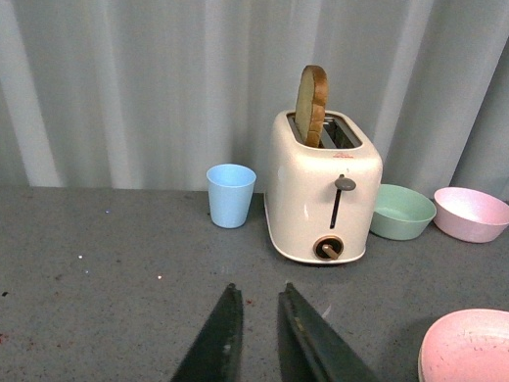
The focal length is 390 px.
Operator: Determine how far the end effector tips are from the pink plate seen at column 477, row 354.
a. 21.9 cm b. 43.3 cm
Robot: b
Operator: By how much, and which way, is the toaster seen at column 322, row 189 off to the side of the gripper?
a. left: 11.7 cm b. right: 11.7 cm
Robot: b
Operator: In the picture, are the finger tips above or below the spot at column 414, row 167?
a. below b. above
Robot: a
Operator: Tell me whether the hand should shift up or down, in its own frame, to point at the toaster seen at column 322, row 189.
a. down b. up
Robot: a
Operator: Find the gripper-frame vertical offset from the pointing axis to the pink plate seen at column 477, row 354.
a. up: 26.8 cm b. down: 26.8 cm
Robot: b
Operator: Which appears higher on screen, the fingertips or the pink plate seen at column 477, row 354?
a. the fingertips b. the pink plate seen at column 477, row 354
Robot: a
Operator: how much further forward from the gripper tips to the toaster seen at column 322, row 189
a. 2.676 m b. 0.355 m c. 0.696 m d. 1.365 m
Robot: b
